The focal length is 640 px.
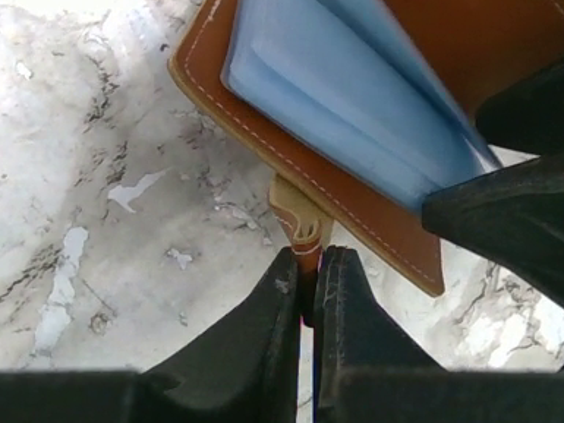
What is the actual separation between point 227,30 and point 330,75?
29mm

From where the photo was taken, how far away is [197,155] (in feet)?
0.666

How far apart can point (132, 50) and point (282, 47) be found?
0.055 metres

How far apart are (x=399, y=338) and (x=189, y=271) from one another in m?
0.125

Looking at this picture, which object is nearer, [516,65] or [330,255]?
[330,255]

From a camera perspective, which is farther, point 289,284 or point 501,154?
point 501,154

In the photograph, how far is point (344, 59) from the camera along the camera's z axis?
6.59 inches

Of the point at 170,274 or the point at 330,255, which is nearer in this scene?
the point at 330,255

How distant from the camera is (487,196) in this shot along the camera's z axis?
155 millimetres

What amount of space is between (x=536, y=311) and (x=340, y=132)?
0.167 meters

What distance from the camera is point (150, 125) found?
0.195 metres

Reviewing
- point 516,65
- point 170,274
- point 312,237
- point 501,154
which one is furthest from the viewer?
point 501,154

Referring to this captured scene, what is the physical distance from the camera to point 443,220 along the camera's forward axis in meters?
0.172

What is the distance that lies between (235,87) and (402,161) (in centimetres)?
5.0

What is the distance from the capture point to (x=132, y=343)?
0.200 meters

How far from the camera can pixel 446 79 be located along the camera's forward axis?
0.190 m

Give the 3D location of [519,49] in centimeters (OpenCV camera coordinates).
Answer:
(6.9, -4.7, 17.7)

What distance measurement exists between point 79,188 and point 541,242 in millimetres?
128

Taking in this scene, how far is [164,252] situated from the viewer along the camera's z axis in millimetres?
201

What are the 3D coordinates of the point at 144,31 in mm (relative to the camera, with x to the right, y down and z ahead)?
(-41, -54, 192)

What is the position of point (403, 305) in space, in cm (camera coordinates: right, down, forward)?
(4.8, 3.6, 24.6)

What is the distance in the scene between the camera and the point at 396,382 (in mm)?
33

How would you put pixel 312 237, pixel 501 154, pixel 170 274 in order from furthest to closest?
pixel 501 154 > pixel 170 274 > pixel 312 237
